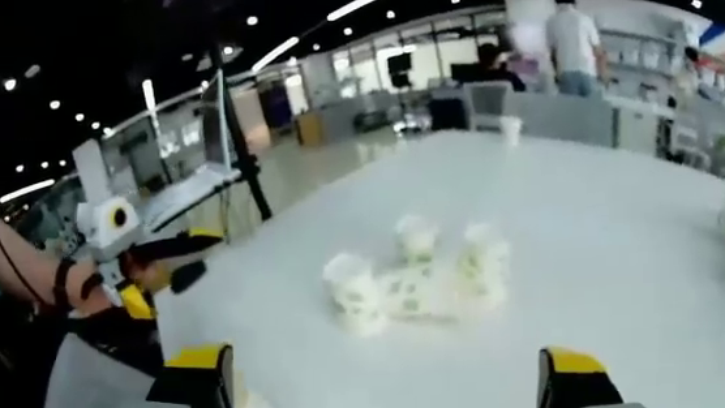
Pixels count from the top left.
Need depth of the paper cup at column 350, row 279 from the camera. Measure in centimeters. -> ~28 cm.
The paper cup at column 350, row 279: how wide in centimeters? -> ~5 cm.
